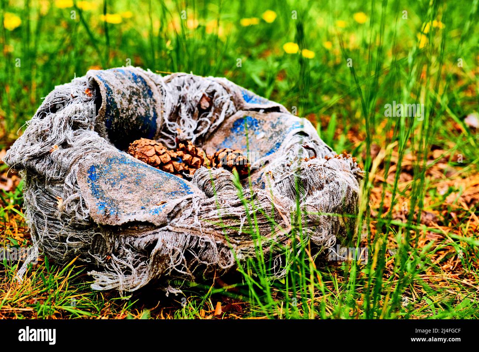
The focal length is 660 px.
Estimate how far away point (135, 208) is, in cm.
37.2
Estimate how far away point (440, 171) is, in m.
0.540
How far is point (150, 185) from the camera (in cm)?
38.8
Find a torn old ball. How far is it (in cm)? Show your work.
Position in the image: (162, 201)
Endpoints: (4, 160), (358, 189)
Apparent span = sqrt((358 - 4)^2 + (189 - 160)^2) = 355 px
Physical span ≈ 21.1 cm
Depth = focal length * physical span / apparent span = 660 * 21.1 / 355 = 39.2 cm
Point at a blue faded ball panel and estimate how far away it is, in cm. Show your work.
Position in the image: (130, 189)
Endpoints: (78, 183), (198, 192)
Apparent span = sqrt((198 - 78)^2 + (192 - 183)^2) = 120 px
Physical span ≈ 6.9 cm
Depth = focal length * physical span / apparent span = 660 * 6.9 / 120 = 38.0 cm
